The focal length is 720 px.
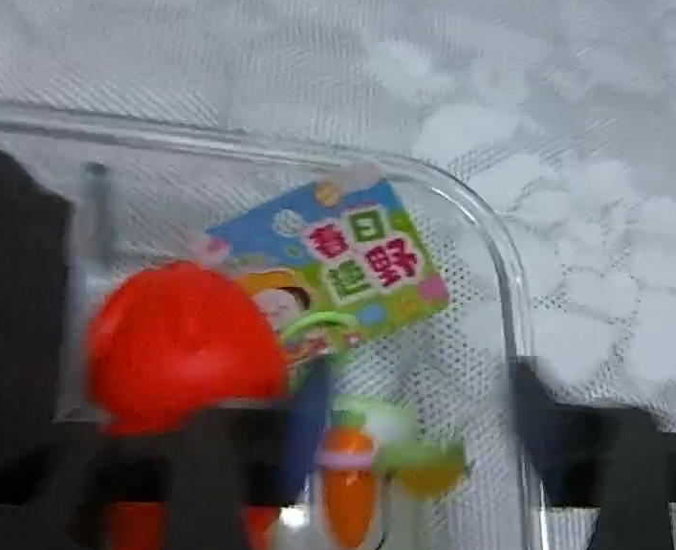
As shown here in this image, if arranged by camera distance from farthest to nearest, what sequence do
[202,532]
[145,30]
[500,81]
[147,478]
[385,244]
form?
[500,81]
[145,30]
[385,244]
[147,478]
[202,532]

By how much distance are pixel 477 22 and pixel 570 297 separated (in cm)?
12.5

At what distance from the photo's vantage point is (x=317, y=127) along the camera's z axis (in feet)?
0.805

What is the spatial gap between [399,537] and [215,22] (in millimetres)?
187

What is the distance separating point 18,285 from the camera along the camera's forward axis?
14.2 centimetres

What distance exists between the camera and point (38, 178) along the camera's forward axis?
0.208 metres

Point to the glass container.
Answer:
(494, 238)

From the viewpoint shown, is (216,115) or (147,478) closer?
(147,478)

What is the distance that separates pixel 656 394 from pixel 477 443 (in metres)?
0.080

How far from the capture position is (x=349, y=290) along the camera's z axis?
19.2cm

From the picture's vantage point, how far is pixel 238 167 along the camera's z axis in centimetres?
23.1

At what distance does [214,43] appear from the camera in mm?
246

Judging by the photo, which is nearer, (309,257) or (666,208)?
(309,257)

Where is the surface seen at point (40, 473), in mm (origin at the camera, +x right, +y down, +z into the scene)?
(-41, 27, 89)

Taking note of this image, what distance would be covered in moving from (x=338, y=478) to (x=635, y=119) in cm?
21.5

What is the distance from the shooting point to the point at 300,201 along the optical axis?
188mm

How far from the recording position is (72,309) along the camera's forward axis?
0.521 feet

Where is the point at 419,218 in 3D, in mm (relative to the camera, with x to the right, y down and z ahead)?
(28, -19, 245)
